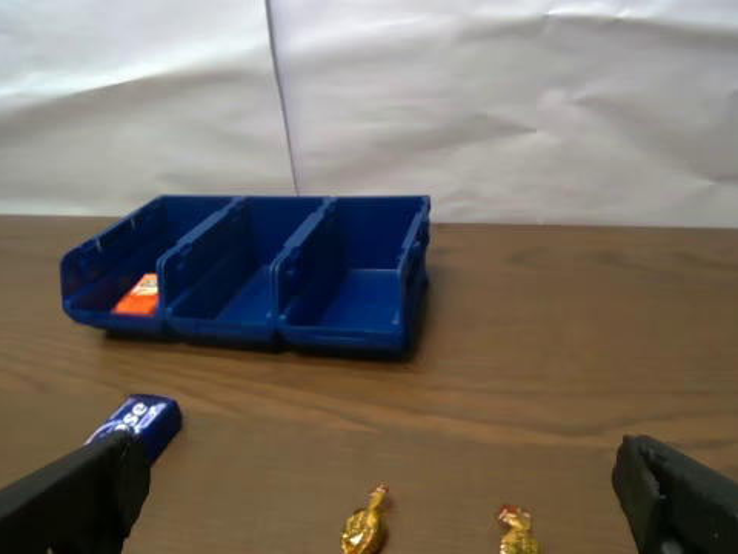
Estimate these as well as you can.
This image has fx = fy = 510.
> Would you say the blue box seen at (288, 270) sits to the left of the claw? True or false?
true
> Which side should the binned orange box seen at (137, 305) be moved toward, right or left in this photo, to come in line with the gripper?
right
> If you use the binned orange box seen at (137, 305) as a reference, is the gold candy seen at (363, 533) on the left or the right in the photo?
right
